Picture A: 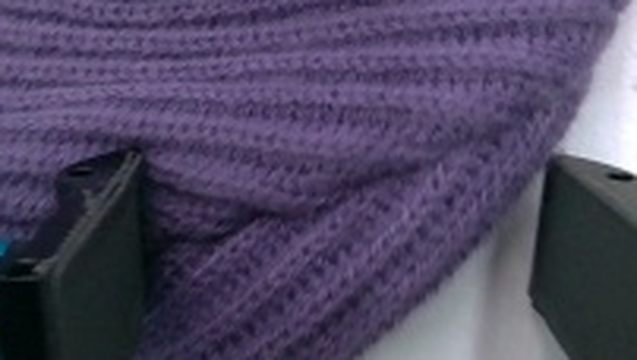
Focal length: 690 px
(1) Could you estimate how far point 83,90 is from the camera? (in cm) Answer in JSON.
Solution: {"value_cm": 9.0}
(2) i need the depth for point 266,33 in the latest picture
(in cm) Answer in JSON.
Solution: {"value_cm": 9.0}
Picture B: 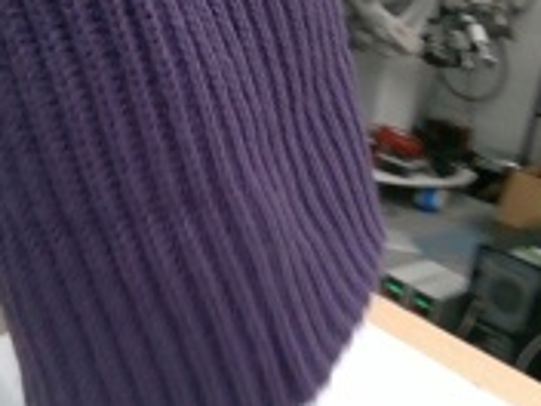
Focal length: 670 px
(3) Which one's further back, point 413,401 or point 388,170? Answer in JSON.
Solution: {"value": "point 388,170"}
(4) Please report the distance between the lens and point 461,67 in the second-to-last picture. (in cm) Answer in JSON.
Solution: {"value_cm": 8.4}
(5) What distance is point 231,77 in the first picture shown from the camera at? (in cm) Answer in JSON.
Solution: {"value_cm": 8.9}
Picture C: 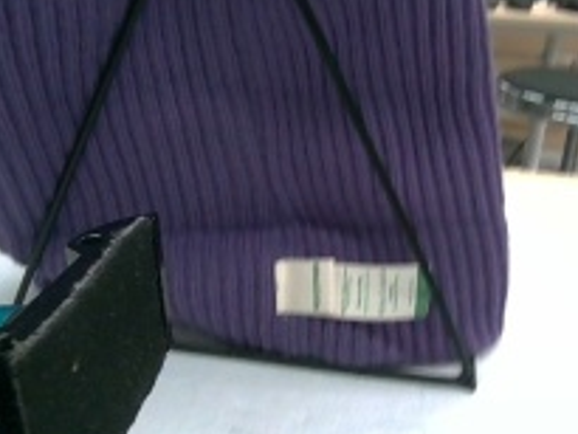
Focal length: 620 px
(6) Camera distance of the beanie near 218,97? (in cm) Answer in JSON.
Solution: {"value_cm": 21.6}
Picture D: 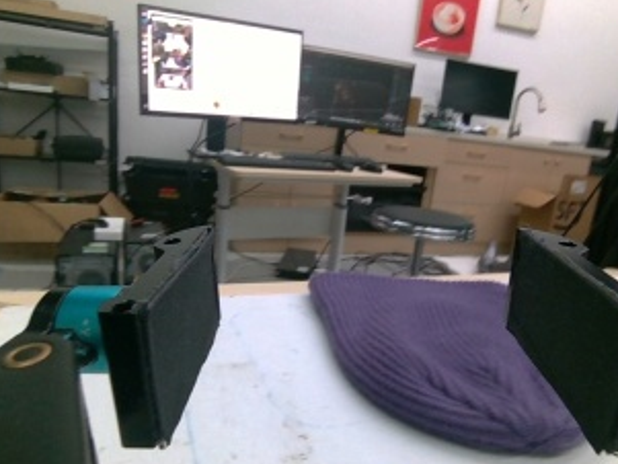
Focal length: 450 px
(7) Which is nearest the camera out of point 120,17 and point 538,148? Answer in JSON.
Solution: {"value": "point 120,17"}
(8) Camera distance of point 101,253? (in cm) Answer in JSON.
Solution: {"value_cm": 140.5}
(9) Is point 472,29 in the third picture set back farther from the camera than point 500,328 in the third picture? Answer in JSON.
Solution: {"value": false}
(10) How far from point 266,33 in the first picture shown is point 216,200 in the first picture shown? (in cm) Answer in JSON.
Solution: {"value_cm": 2.3}
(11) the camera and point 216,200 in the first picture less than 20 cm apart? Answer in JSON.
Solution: {"value": true}
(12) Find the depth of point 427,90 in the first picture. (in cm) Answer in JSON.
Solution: {"value_cm": 8.4}
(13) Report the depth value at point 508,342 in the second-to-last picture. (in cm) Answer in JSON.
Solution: {"value_cm": 25.5}
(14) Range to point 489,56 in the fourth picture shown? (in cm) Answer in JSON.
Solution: {"value_cm": 331.0}
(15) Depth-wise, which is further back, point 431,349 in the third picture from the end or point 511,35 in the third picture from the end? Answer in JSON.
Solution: {"value": "point 511,35 in the third picture from the end"}
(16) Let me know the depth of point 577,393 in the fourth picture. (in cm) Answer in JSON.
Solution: {"value_cm": 7.8}
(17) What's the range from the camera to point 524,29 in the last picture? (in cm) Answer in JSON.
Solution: {"value_cm": 333.2}
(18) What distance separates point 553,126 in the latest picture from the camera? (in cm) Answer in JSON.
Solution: {"value_cm": 363.2}
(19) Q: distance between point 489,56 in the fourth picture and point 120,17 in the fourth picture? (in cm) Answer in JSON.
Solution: {"value_cm": 257.1}
